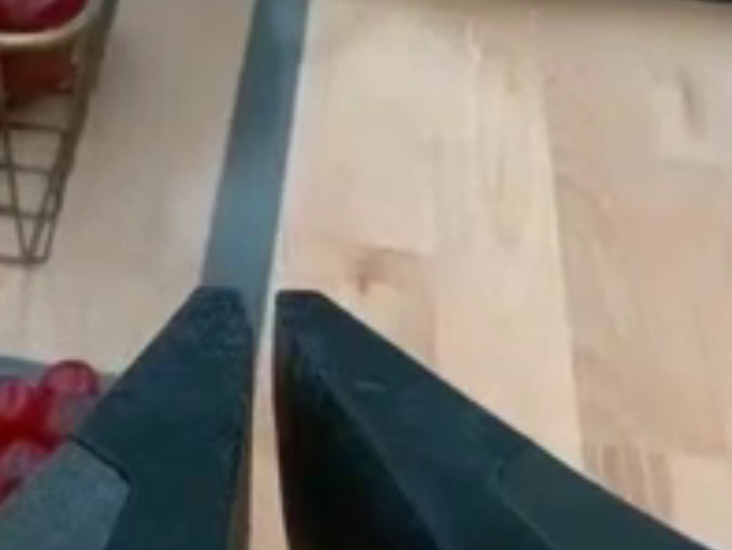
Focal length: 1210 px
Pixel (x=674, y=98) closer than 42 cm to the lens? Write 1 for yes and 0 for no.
0

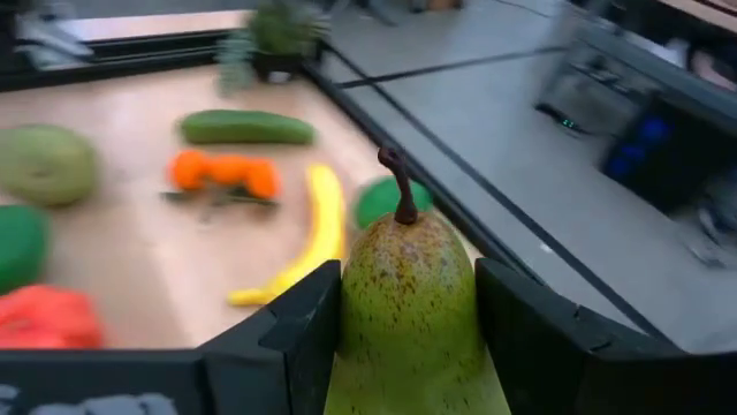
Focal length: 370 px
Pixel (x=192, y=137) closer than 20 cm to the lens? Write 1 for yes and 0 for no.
0

